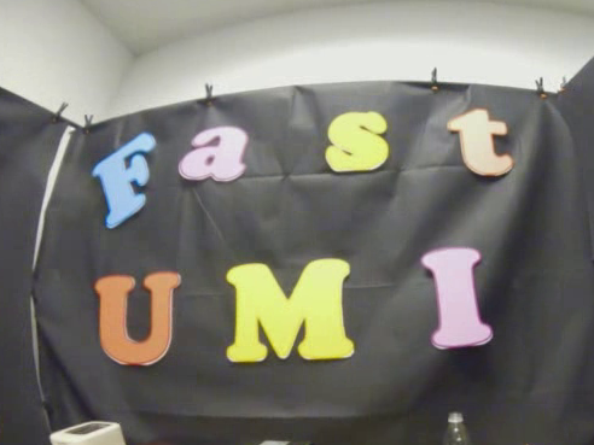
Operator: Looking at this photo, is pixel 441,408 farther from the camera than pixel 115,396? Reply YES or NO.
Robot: NO
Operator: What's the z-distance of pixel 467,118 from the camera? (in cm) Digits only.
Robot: 123.9
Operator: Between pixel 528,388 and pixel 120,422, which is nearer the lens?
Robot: pixel 528,388
